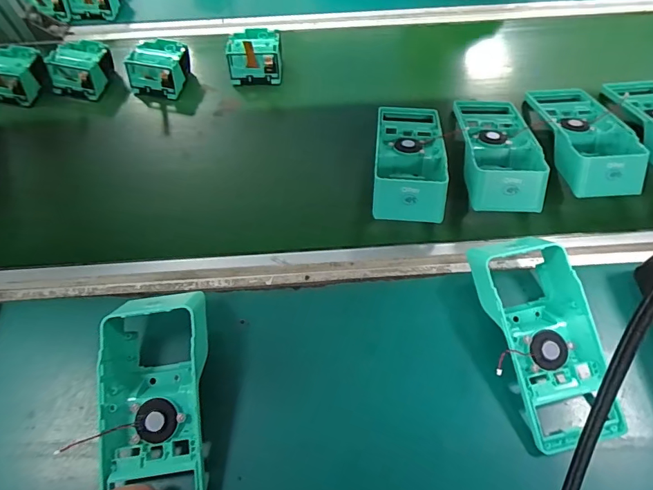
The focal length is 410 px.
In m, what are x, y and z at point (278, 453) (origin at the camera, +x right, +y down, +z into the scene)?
(-0.041, 0.185, 0.372)

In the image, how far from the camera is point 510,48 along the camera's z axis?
1457 millimetres

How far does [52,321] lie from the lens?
427 mm

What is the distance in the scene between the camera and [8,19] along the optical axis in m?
0.650

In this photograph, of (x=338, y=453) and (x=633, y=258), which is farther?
(x=633, y=258)

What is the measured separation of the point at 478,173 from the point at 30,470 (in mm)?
508

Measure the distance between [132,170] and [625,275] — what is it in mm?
731

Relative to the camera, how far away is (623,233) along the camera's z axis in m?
0.449

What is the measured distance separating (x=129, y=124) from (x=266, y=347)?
17.63 inches

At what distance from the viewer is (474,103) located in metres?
0.547

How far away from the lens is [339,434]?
38.5cm

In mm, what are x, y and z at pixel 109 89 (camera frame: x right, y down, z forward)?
(-327, -236, 630)

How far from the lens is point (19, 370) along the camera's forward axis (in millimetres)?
417

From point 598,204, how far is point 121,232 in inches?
30.18

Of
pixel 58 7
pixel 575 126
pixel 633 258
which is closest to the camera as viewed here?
pixel 633 258

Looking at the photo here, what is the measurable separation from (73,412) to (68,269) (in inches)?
6.05

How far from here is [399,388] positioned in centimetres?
39.7

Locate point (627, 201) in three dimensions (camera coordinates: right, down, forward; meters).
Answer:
(0.344, -0.050, 0.454)

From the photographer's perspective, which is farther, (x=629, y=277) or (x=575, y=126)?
(x=575, y=126)

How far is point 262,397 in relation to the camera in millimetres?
388

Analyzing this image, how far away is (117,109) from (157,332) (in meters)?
0.376

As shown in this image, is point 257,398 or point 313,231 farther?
point 313,231

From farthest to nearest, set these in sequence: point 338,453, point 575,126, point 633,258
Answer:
point 575,126 → point 633,258 → point 338,453
